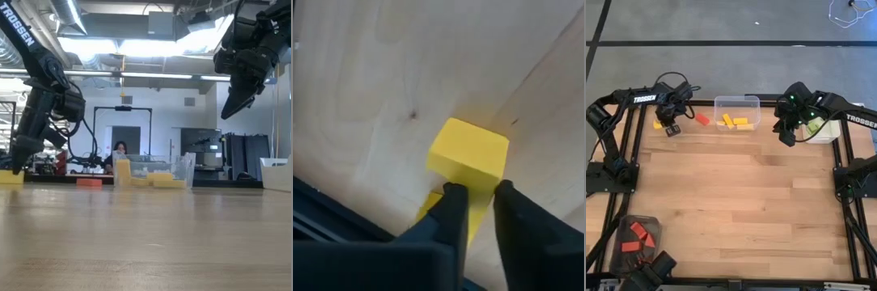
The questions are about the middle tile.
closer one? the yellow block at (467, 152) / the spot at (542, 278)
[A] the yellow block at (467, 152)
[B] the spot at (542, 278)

[B]

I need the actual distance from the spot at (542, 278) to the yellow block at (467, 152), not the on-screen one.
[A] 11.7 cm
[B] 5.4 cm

[B]

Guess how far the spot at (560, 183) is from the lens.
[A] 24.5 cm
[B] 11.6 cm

[B]

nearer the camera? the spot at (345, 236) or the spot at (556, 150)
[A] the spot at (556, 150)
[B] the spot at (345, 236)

[A]

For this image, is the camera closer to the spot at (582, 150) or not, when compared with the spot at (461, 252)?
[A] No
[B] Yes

[A]

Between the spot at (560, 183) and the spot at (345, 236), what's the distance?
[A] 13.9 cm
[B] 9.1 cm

[A]

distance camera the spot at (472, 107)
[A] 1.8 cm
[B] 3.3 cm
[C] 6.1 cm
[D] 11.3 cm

[D]

